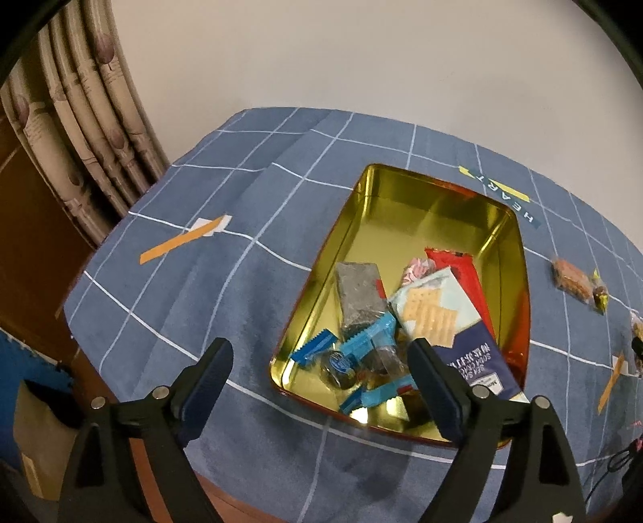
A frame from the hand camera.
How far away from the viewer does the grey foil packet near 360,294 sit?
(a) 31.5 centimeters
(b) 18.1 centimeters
b
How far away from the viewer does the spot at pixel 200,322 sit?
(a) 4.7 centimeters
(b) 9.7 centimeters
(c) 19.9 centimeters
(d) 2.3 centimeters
c
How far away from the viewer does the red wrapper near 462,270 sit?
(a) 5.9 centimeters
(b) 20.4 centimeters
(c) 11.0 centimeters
b
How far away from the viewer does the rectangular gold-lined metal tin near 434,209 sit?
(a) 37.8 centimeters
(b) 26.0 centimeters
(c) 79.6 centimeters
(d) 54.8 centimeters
b
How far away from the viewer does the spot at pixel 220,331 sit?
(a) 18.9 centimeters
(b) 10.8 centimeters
a
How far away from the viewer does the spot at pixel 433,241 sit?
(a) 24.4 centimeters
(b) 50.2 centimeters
a
